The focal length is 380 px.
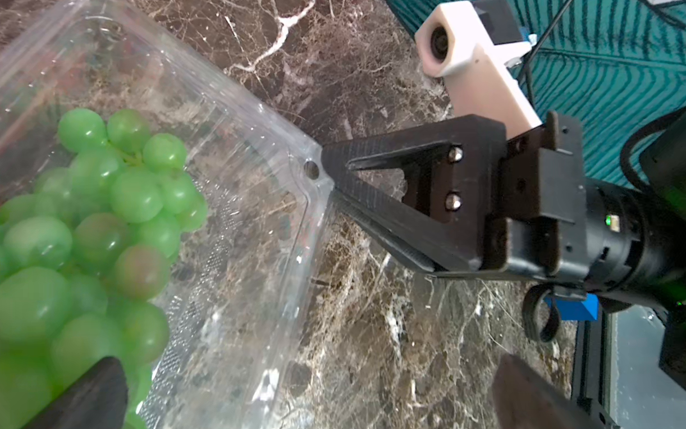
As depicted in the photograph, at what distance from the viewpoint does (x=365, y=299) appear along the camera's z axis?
0.841 ft

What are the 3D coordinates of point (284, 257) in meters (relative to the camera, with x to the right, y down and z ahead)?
(-0.035, 0.023, 0.225)

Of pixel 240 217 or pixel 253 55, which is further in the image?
pixel 253 55

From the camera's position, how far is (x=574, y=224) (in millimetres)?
147

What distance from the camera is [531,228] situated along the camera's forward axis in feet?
0.491

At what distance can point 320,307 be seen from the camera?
0.767ft

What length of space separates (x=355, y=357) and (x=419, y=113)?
0.201 metres

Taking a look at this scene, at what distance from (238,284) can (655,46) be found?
0.410 metres

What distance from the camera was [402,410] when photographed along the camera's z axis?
0.843 ft

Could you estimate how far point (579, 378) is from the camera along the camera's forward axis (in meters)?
0.395

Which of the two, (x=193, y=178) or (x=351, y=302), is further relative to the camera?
(x=351, y=302)

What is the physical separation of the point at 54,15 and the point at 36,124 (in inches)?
2.22

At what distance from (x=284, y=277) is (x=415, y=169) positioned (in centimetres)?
9.6

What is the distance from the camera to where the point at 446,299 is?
1.002ft

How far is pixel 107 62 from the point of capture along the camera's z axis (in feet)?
0.592

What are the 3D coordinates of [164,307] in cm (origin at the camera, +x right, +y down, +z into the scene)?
(-8.5, 4.1, 17.9)

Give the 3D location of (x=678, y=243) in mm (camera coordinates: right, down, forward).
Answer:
(136, 10, 172)

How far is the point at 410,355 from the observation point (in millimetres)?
271

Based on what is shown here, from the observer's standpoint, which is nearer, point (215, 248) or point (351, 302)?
point (215, 248)

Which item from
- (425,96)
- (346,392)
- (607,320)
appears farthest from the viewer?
(607,320)

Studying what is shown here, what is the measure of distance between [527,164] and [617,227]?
0.156 ft

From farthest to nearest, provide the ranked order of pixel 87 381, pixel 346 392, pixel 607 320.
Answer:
pixel 607 320, pixel 346 392, pixel 87 381

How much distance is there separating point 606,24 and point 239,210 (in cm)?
37.4
